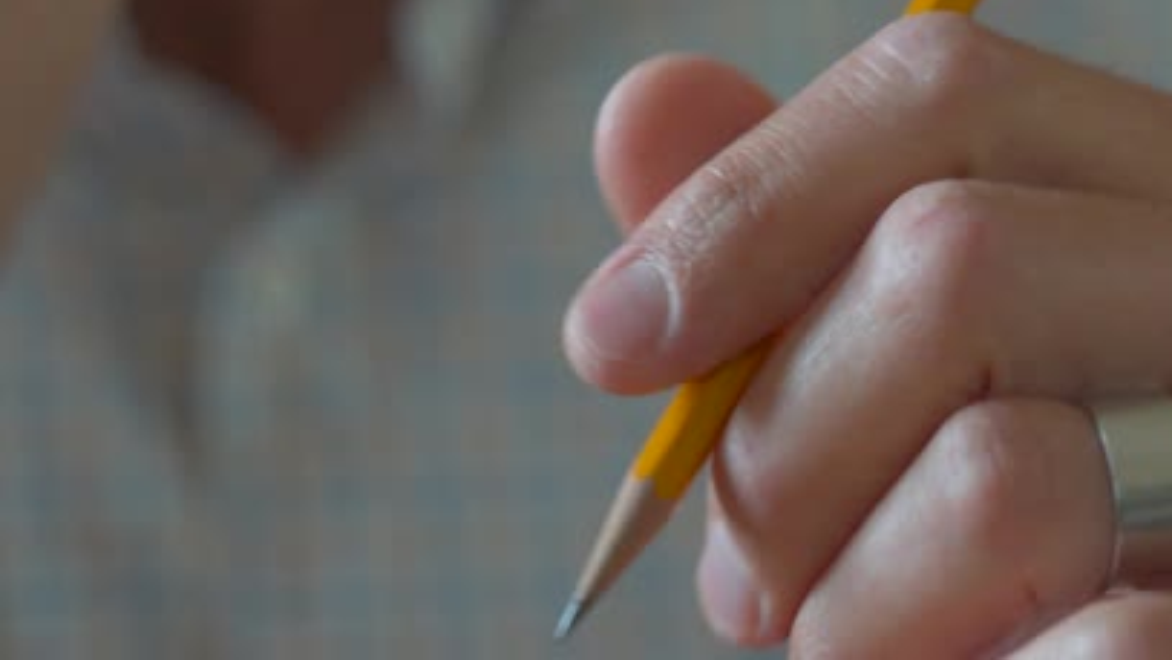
The camera sees the silver ring located at 1153,488 at a depth of 33 cm.
